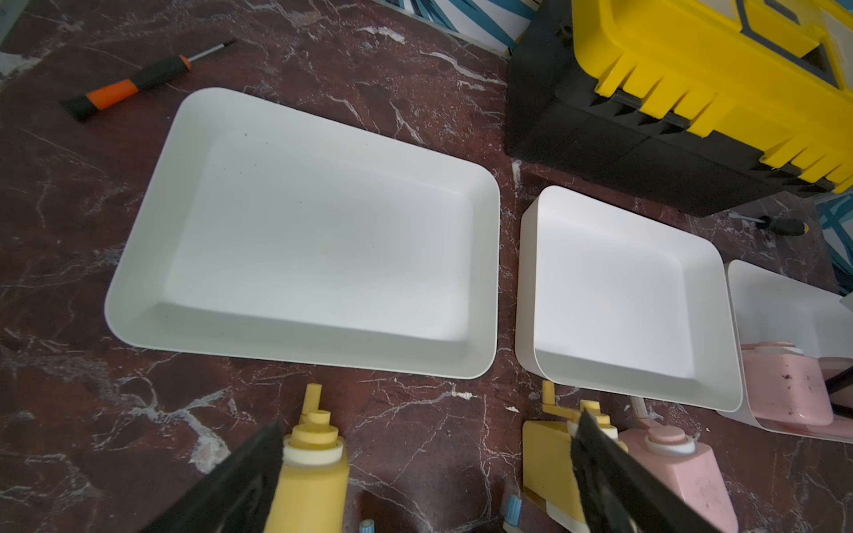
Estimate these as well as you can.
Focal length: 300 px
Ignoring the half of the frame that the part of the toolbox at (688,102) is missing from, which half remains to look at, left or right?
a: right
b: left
a: right
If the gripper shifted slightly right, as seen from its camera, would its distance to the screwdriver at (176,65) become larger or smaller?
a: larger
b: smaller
a: larger
